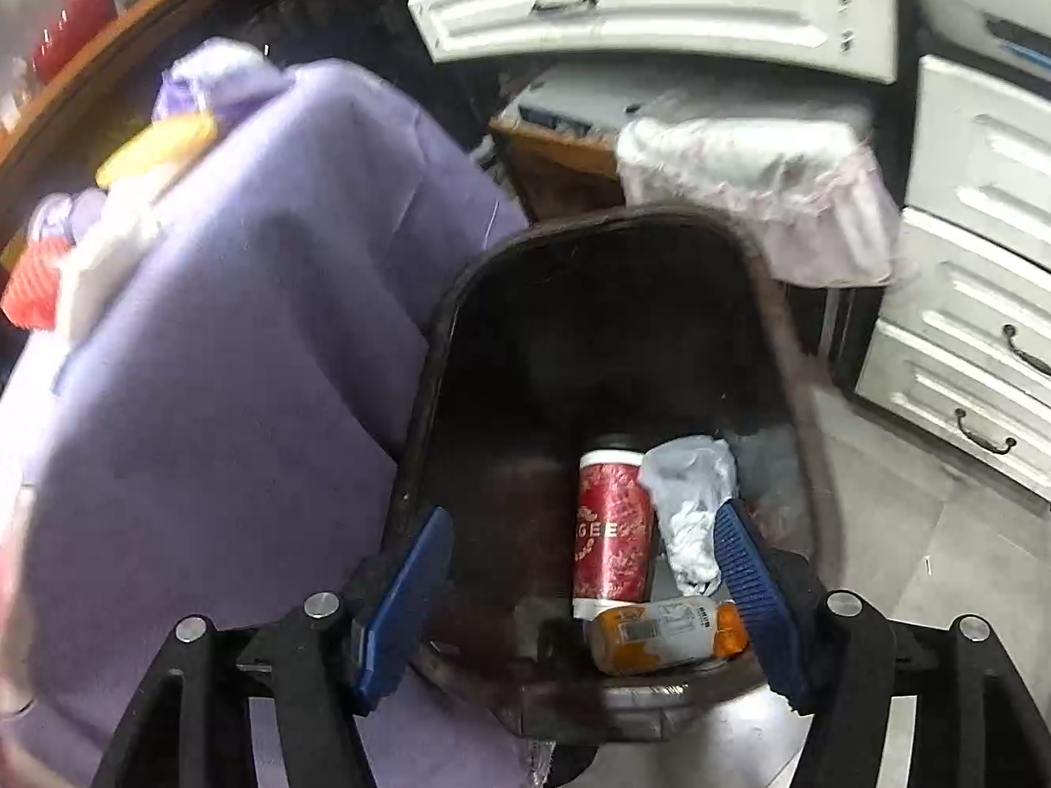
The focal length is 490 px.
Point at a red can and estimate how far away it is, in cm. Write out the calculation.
Pixel: (613, 508)
Endpoints: (576, 532), (651, 538)
Size in the image = √((651 − 576)² + (538 − 532)²) = 75 px
True size ≈ 7.1 cm
Distance = focal length × true size ÷ size in the image = 490 × 7.1 ÷ 75 = 46.4 cm
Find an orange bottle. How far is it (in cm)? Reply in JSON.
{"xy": [662, 633], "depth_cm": 35.3}
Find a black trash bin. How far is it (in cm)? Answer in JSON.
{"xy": [649, 327], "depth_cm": 40.1}
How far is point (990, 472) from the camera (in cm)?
57.8
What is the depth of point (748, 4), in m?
0.344
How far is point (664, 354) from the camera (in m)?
0.417
